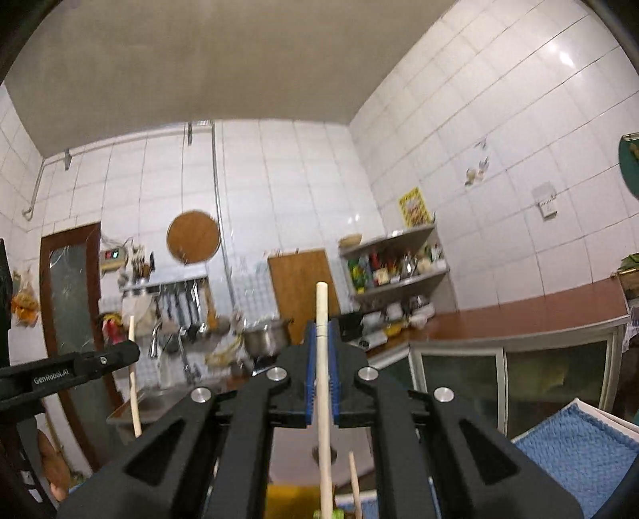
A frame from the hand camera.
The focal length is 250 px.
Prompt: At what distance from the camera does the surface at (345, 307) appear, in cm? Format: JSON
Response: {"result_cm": 175.4}

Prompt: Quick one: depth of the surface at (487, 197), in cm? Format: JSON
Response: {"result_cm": 119.0}

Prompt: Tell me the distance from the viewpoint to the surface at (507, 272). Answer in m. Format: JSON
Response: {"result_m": 1.135}

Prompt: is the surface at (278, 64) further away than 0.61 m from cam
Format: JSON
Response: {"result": true}

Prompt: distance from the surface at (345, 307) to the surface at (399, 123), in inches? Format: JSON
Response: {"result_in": 60.0}

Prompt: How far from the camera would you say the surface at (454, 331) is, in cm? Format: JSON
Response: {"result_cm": 105.0}

